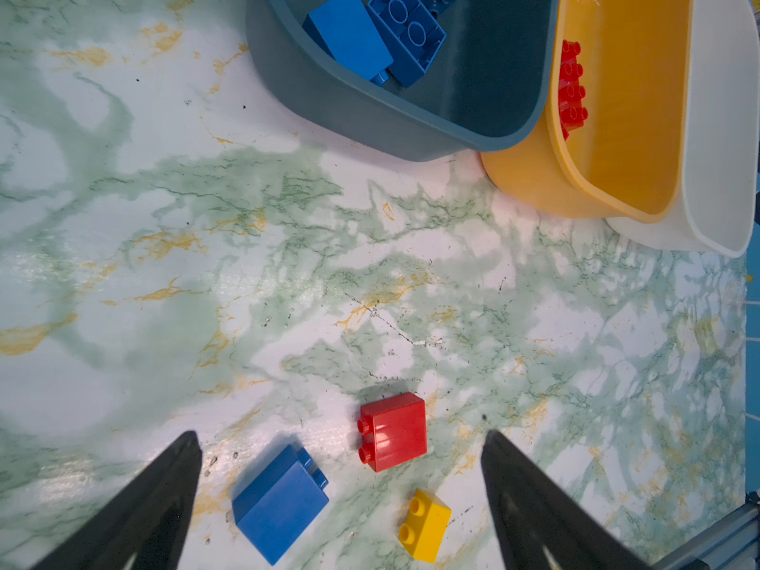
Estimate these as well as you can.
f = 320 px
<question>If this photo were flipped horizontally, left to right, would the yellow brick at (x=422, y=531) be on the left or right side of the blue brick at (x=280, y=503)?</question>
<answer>Left</answer>
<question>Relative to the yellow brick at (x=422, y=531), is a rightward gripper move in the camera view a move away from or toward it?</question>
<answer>Toward</answer>
